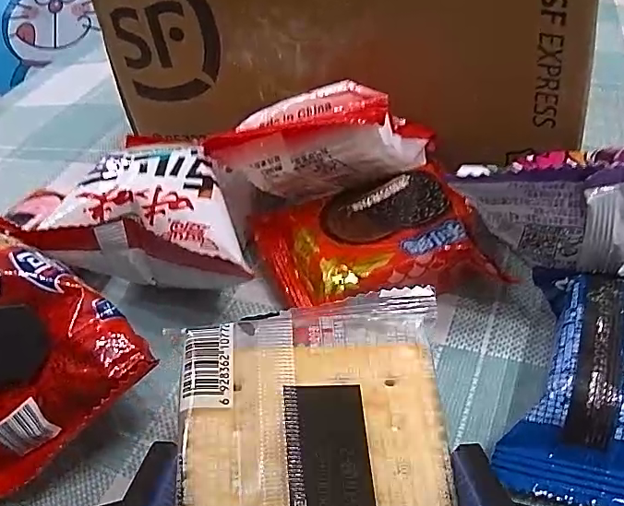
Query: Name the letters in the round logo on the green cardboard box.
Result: SF, but the box is brown.
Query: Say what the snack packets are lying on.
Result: A checked tablecloth.
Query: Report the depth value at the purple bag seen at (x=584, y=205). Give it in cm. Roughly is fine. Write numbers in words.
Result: Fifteen centimetres.
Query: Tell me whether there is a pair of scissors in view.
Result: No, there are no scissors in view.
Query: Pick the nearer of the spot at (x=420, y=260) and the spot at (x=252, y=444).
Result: The spot at (x=252, y=444).
